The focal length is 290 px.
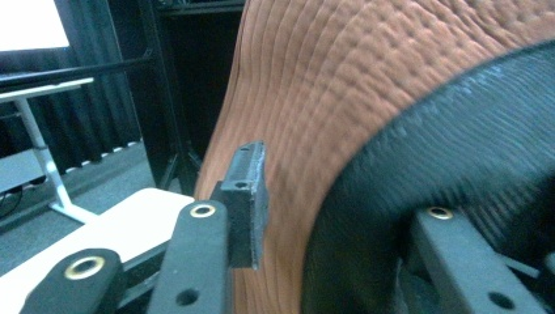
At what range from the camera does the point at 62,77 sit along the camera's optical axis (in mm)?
889

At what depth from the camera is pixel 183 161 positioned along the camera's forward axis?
154.1 centimetres

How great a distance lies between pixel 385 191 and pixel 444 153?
0.058 ft

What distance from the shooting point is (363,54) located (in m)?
0.101

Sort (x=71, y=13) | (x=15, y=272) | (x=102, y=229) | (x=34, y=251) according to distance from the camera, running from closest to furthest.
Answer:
(x=15, y=272)
(x=102, y=229)
(x=34, y=251)
(x=71, y=13)

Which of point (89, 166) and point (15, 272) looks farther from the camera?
point (89, 166)

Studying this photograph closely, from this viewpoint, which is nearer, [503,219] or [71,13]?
[503,219]

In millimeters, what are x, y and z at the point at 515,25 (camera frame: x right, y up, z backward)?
(59, 33, -70)

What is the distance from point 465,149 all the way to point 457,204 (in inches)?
0.58

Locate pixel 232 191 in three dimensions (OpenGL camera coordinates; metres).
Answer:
(-0.013, -0.010, -0.079)

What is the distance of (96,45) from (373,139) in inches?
93.07

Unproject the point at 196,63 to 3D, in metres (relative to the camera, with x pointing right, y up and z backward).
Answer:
(-0.407, 0.474, -1.430)

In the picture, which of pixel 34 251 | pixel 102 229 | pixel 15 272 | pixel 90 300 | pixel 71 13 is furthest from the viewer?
pixel 71 13

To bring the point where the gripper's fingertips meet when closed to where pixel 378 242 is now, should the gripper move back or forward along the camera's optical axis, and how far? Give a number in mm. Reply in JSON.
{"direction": "back", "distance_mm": 35}

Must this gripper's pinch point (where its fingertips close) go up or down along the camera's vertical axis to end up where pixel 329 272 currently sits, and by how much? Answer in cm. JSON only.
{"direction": "down", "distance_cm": 3.5}

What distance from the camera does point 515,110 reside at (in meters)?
0.071

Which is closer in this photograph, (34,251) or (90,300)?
(90,300)

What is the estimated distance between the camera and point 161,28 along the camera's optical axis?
3.750 feet

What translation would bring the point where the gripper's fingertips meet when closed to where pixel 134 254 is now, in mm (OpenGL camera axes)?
(-228, -141, -316)

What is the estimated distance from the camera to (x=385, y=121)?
90 millimetres

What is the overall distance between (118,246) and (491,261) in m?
0.504

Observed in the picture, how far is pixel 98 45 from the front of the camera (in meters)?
1.941

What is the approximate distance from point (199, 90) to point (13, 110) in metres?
0.981

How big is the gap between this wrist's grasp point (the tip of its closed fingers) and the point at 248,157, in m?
0.027

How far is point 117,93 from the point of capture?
2.205m

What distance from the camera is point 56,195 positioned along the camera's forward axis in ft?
5.069
